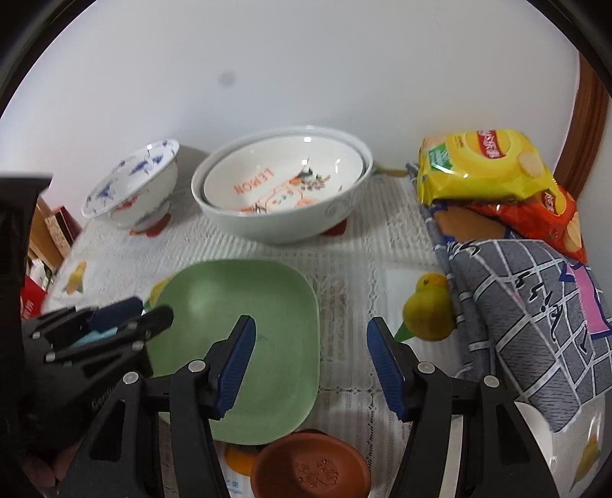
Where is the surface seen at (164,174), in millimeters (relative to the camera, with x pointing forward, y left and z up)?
(241, 184, 108)

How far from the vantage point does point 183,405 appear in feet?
0.176

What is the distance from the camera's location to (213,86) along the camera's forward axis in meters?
0.249

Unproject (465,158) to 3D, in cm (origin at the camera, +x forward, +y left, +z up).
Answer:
(20.9, -17.7, 11.8)

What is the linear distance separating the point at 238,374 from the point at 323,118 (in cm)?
32.5

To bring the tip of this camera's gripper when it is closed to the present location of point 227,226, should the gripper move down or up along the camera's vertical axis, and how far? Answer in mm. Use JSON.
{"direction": "up", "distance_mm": 68}

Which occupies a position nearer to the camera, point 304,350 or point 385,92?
point 304,350

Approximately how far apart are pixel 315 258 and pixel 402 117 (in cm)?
24.4

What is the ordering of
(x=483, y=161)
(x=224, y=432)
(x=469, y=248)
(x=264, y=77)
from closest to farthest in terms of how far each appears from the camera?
(x=224, y=432) < (x=469, y=248) < (x=483, y=161) < (x=264, y=77)

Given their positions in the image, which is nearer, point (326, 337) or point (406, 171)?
point (326, 337)

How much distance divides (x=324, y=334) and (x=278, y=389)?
5.8 centimetres

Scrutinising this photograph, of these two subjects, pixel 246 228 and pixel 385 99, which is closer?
pixel 246 228

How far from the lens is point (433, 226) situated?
0.794 feet

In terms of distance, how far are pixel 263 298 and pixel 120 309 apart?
126mm

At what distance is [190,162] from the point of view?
1.129 feet

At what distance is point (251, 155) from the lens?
0.954 feet

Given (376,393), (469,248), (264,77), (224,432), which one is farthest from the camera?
(264,77)

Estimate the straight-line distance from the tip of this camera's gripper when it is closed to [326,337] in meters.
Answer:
0.059

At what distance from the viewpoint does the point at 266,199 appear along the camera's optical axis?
276 millimetres

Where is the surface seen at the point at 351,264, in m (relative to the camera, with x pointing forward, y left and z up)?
(0.222, -0.039, -0.004)

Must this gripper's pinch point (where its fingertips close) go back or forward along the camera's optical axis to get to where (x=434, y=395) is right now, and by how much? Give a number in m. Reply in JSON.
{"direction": "back", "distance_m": 0.070}

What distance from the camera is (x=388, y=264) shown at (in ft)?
0.721

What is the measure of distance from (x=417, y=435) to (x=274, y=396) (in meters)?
0.135

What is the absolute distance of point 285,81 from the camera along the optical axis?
0.249 m

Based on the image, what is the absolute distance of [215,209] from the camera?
183mm

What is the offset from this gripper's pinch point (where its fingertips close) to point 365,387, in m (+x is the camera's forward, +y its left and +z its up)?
(0.025, -0.039, -0.057)

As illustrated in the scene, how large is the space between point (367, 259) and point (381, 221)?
0.196ft
